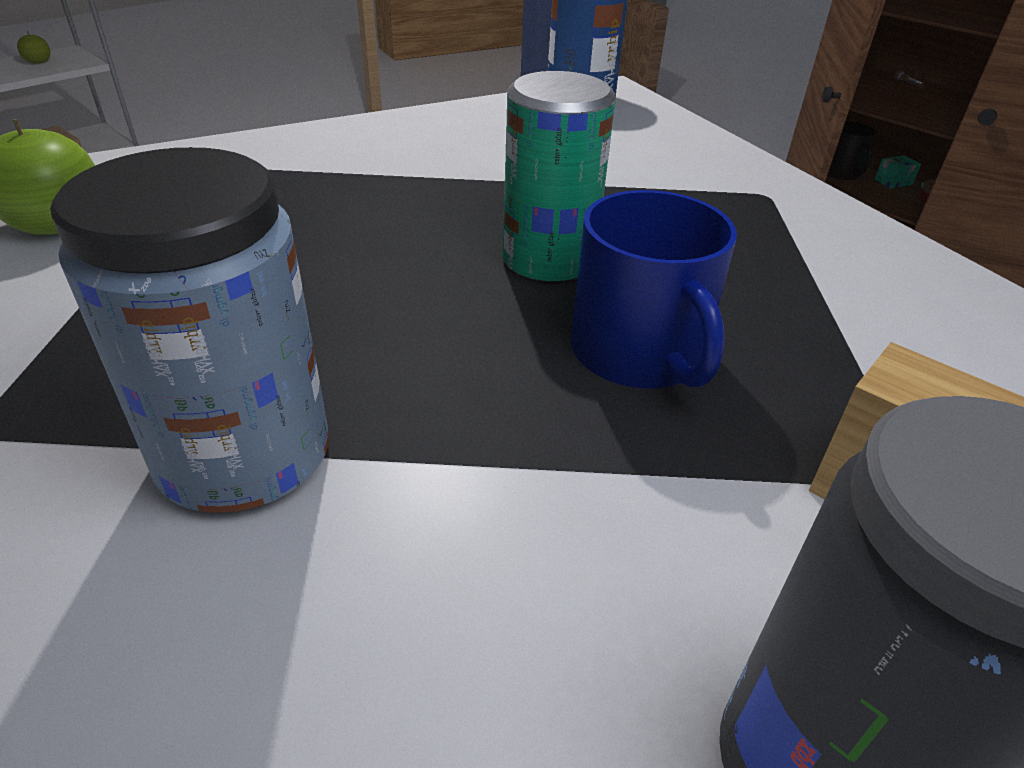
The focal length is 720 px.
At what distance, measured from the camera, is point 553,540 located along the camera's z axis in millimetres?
329

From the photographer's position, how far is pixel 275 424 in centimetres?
31.0

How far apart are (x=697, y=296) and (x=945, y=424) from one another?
7.49 inches

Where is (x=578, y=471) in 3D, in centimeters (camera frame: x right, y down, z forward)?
(3.3, 4.4, 36.2)

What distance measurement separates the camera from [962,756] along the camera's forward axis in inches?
6.60

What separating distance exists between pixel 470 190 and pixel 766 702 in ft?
1.55

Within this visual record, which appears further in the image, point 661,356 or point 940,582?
point 661,356

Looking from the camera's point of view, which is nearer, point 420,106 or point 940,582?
point 940,582

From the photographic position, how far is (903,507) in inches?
6.06

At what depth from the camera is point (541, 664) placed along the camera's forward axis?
11.15 inches

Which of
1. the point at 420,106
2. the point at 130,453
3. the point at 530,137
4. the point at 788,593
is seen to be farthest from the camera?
the point at 420,106

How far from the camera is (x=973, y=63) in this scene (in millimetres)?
1569

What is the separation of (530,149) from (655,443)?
19.2cm

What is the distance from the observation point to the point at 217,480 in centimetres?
31.3

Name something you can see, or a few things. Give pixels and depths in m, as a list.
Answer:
- jar (198, 321): 0.262 m
- mug (651, 297): 0.373 m

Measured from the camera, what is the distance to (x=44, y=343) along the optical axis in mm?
426

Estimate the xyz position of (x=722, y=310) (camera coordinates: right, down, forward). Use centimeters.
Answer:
(13.9, -4.8, 47.5)

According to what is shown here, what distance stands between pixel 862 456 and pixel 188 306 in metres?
0.22
